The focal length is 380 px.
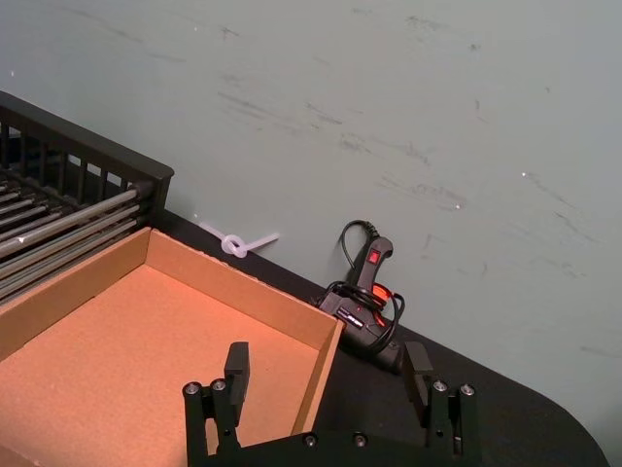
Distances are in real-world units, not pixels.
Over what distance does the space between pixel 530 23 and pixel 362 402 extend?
0.335 metres

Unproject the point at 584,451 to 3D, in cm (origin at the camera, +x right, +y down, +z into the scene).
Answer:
(25.8, 20.2, 36.0)

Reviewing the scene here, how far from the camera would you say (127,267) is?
1.114ft

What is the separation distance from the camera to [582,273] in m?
0.358

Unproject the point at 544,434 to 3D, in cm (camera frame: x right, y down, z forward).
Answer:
(22.0, 18.6, 36.1)

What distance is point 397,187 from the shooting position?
14.87 inches

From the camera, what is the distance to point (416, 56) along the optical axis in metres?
0.334

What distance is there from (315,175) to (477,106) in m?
0.164

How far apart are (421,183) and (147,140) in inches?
12.40

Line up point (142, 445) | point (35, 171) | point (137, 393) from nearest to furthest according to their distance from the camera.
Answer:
point (142, 445) < point (137, 393) < point (35, 171)

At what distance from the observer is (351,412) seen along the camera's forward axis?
0.995 ft

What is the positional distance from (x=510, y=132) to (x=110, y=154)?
360 mm

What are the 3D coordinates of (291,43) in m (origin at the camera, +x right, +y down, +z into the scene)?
(-0.021, -0.185, 0.359)

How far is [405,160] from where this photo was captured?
0.366 meters

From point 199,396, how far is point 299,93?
30.4 cm

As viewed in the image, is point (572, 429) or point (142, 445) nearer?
point (142, 445)

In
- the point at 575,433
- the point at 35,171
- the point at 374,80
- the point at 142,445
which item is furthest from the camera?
the point at 35,171

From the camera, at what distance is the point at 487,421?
1.145 feet

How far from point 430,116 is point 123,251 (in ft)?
0.965

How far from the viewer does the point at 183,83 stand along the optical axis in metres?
0.407

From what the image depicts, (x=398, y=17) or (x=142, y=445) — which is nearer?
(x=142, y=445)

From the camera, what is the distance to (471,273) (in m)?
0.389
